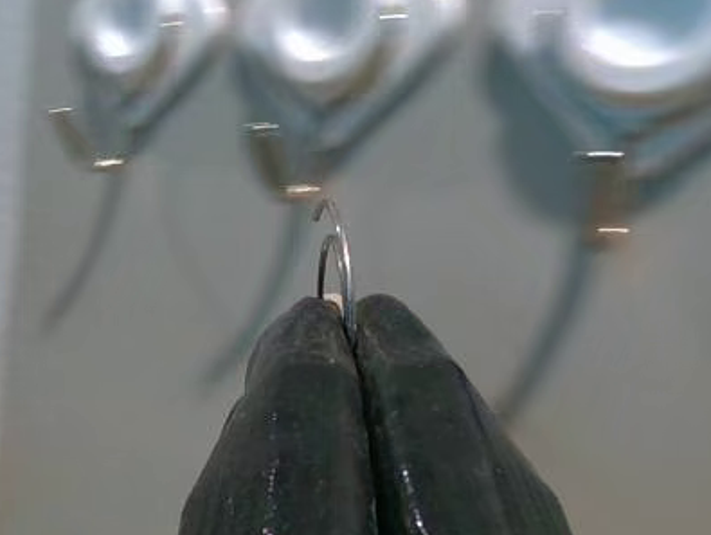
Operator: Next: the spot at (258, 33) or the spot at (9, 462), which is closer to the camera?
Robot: the spot at (258, 33)
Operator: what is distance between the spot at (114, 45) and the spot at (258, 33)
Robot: 2.0 in
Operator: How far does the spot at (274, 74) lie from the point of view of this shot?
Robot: 6.2 in
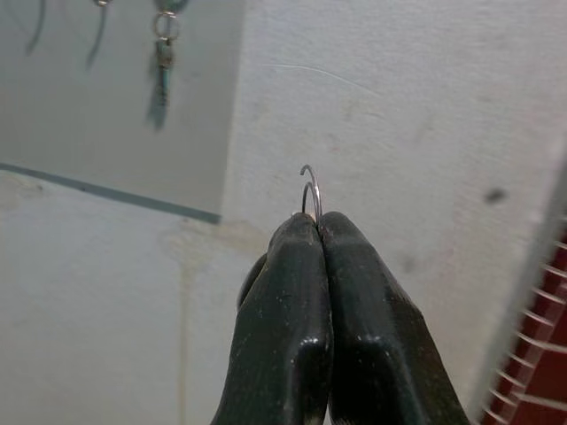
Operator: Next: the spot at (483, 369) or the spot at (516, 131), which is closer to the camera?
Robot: the spot at (516, 131)
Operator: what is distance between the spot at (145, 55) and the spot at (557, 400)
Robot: 18.0 in
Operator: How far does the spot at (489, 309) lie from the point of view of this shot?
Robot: 12.7 in
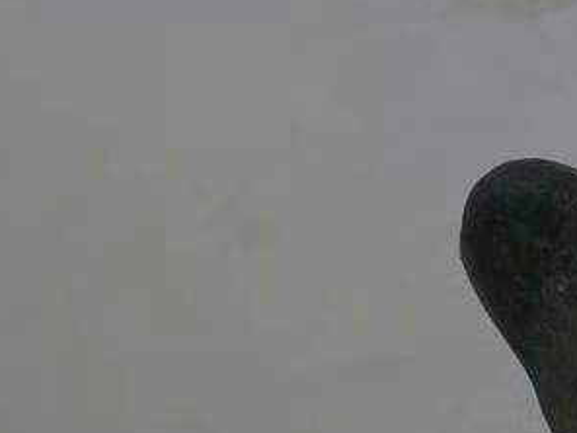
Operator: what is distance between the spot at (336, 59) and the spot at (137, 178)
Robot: 3.1 in
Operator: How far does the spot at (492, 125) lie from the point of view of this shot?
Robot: 10.2 in
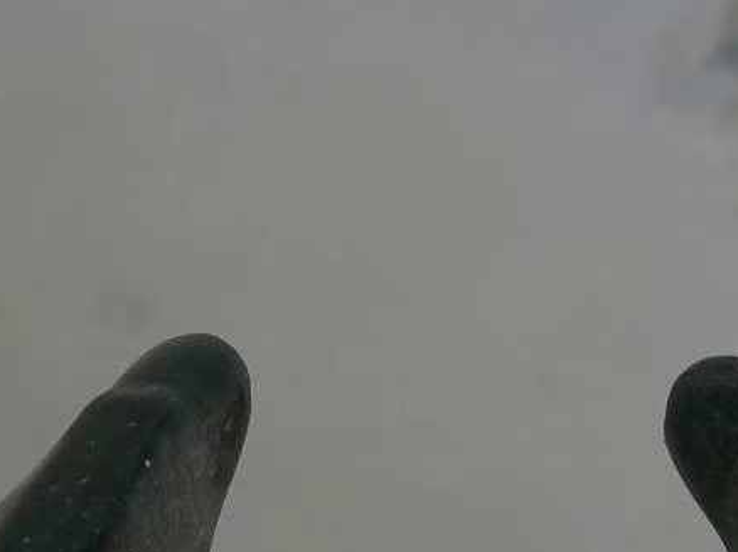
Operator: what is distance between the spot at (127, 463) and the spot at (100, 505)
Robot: 0.2 in
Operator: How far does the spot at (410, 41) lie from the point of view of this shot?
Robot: 9.3 in
